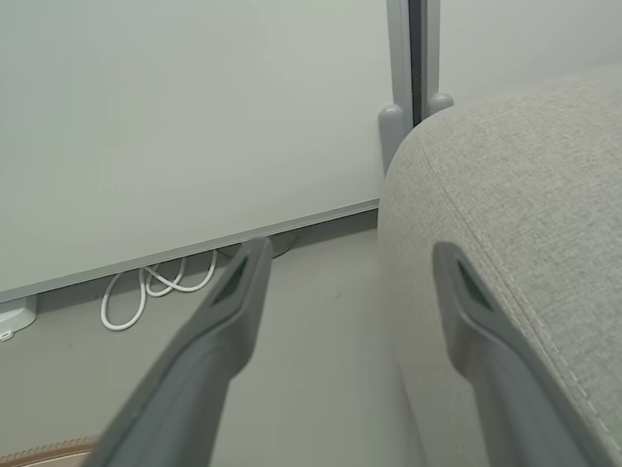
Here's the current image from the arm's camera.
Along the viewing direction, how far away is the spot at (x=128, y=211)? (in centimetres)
64.2
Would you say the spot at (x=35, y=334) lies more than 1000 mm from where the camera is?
nope
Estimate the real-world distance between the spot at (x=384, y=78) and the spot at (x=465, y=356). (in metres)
0.555
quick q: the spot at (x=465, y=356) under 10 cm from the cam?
yep
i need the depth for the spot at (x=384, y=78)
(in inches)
22.6
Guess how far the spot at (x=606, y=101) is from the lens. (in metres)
0.260
